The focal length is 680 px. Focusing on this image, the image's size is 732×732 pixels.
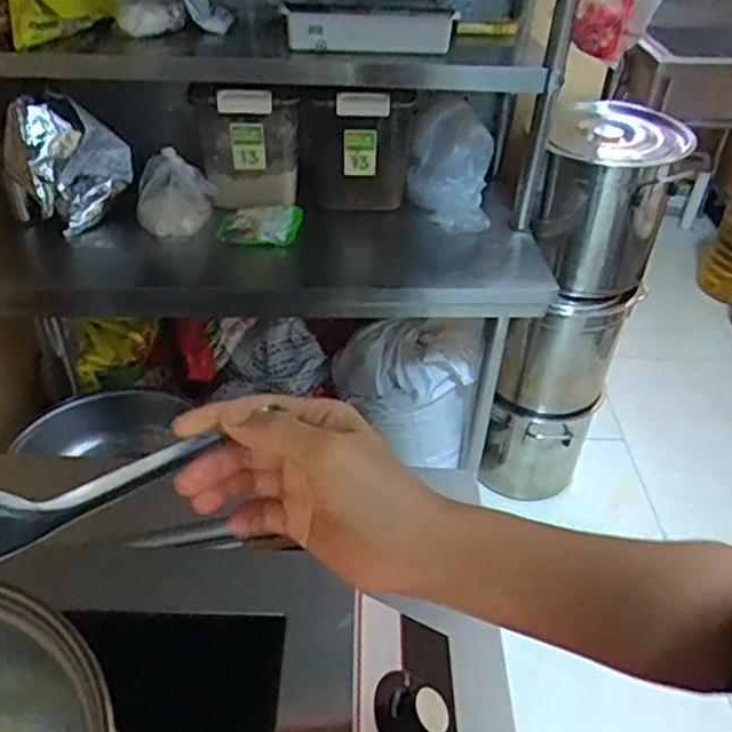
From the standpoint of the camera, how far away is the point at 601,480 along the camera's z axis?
5.994 feet

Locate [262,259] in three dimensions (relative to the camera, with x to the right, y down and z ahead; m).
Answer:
(-0.188, -0.194, 1.226)

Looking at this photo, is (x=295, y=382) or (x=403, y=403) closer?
(x=403, y=403)

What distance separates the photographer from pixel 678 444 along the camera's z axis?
181.2 centimetres

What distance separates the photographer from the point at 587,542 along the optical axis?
0.35 meters

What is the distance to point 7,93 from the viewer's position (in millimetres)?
1141

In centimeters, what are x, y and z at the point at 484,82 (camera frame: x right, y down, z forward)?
(19.8, -47.3, 112.7)

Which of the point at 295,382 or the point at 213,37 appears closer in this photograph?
the point at 213,37

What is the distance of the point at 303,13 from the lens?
1074 millimetres

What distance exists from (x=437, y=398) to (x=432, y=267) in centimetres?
28.0

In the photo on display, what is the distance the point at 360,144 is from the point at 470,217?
0.26 metres

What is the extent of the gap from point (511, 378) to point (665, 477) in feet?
1.73

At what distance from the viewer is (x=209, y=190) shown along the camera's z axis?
125.4cm

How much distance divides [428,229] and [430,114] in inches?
8.23

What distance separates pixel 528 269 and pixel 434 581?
95.8 centimetres

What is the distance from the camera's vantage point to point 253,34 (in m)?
1.25

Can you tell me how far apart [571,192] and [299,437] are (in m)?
1.12

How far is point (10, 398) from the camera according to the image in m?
1.26

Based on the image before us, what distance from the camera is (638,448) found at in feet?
5.83

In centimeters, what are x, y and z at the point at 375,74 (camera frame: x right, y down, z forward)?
(1.6, -49.4, 114.7)

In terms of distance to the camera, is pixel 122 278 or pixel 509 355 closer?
pixel 122 278

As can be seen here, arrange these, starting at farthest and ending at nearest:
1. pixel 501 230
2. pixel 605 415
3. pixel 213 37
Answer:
1. pixel 605 415
2. pixel 501 230
3. pixel 213 37

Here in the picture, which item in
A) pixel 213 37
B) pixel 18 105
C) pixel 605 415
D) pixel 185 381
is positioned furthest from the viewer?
pixel 605 415
